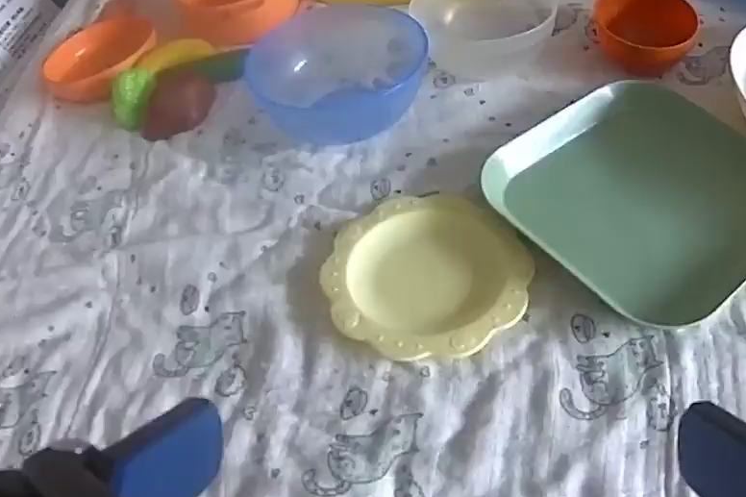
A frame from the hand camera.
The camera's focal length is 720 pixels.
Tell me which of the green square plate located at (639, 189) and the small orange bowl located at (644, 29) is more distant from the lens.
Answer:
small orange bowl
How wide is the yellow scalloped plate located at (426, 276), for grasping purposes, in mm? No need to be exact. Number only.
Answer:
98
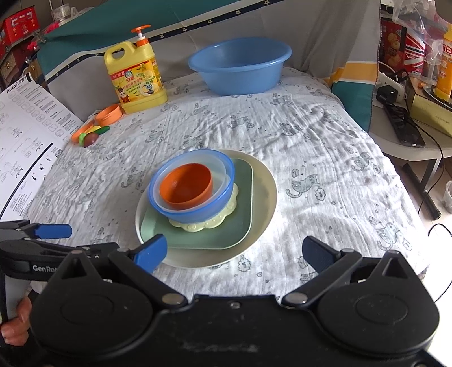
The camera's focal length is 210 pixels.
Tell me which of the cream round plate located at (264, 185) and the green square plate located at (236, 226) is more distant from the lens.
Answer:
cream round plate
